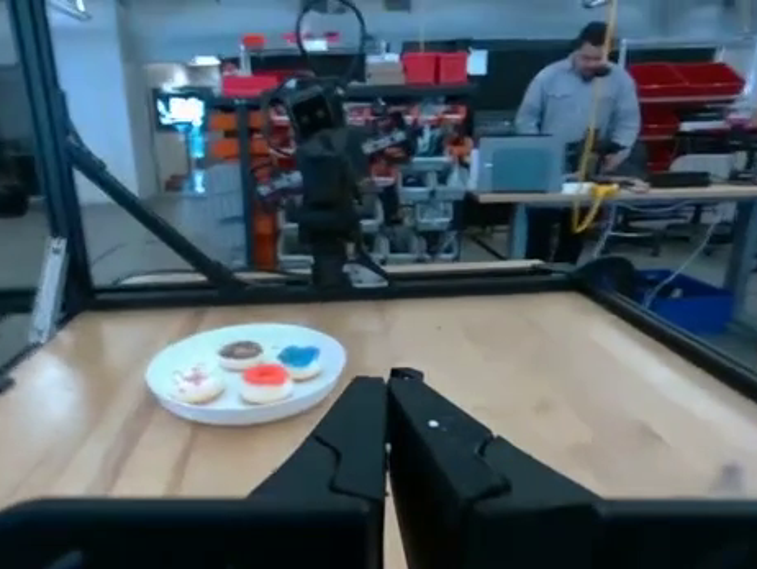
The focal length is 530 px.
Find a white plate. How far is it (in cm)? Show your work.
Location: (169, 394)
Edges: (149, 386), (345, 362)
Apparent size = √((345 - 149)² + (386 - 362)²) = 197 px
Physical size ≈ 17.9 cm
Depth = focal length × physical size / apparent size = 530 × 17.9 / 197 = 48.2 cm
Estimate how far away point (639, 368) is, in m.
0.521
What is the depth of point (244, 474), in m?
0.374
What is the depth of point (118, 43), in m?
4.018
